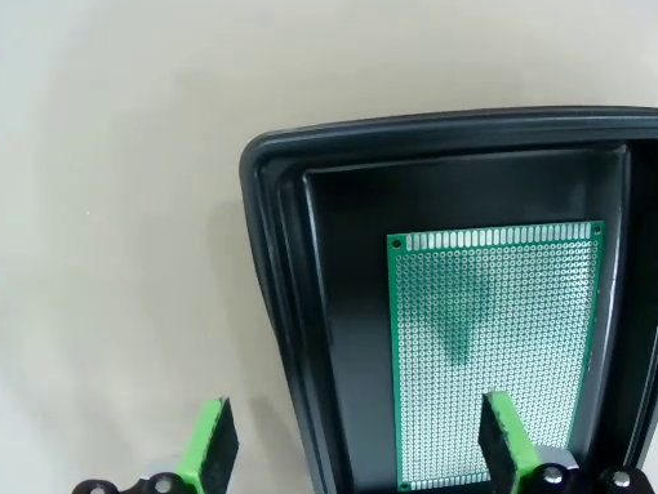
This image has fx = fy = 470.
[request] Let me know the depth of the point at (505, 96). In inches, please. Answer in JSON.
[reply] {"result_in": 5}
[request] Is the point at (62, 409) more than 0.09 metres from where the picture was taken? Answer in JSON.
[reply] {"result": true}
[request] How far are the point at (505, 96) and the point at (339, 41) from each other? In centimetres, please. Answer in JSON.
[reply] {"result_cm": 6}
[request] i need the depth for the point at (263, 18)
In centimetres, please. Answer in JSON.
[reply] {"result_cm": 13}
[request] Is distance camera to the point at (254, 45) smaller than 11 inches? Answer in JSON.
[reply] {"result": true}
